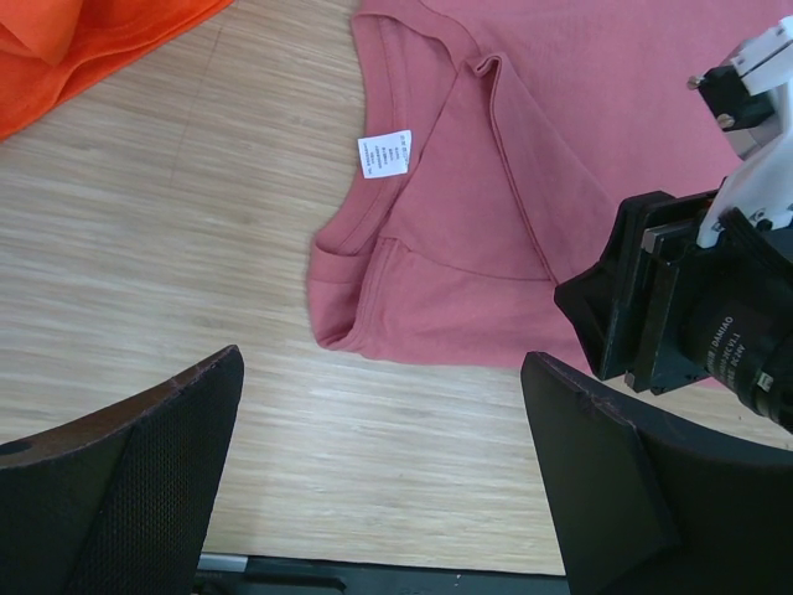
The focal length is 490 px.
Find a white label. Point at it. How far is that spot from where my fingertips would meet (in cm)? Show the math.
Where the fingertips would meet: pixel (386, 360), depth ≈ 14.9 cm
White label: pixel (385, 154), depth ≈ 31.1 cm
Forward = object depth − fingertip depth = 31.1 − 14.9 = 16.2 cm
Right of the fingertips ≈ -0.4 cm
Down from the fingertips ≈ -11.2 cm
Distance = √(forward² + right² + down²) = √(16.2² + (-0.4)² + (-11.2)²) = 19.7 cm
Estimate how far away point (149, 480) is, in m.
0.090
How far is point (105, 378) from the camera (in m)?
0.298
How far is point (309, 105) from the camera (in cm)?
30.9
